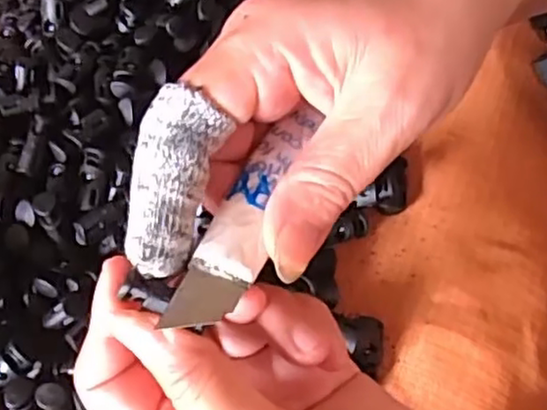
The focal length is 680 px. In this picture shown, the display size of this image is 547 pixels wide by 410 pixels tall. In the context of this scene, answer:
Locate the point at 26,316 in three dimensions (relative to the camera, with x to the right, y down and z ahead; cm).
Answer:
(-10.5, 4.7, 28.0)

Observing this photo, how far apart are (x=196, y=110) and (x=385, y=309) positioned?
14.9cm

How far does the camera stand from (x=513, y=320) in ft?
0.952

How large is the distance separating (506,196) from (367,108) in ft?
0.488

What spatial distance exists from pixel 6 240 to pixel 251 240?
0.136 meters

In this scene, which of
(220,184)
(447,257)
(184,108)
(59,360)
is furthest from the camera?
(447,257)

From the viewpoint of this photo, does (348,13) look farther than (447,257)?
No

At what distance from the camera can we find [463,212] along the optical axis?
31.0cm

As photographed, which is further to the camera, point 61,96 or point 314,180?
point 61,96

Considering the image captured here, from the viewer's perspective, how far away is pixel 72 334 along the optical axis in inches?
10.29

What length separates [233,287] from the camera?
18.7 cm

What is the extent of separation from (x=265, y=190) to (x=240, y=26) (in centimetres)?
4.8

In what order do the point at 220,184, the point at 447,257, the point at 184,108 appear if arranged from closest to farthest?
the point at 184,108 → the point at 220,184 → the point at 447,257

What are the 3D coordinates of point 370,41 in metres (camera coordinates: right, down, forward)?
(0.027, -0.045, 0.190)

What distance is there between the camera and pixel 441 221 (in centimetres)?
30.9

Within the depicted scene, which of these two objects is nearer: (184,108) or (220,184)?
(184,108)

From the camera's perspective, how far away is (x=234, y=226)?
0.197 m

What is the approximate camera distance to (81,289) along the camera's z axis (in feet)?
0.901

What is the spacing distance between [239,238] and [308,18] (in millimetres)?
64

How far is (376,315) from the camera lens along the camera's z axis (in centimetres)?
29.4

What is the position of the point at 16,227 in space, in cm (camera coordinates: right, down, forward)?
(-10.9, 0.9, 28.0)

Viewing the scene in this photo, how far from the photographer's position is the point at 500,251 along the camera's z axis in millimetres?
301

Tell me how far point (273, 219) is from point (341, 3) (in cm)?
6.4
